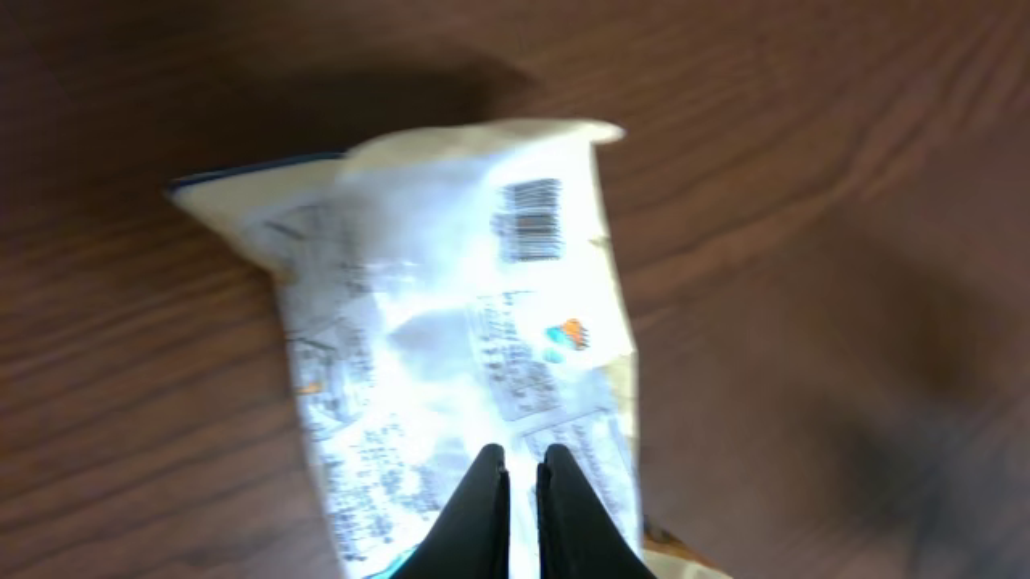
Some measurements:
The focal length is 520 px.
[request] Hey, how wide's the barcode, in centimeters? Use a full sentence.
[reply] To fit around the barcode, the fingers should spread 1.7 centimeters.
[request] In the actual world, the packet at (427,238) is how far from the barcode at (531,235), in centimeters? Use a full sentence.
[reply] Measured in 3D, the distance from the packet at (427,238) to the barcode at (531,235) is 3.1 centimeters.
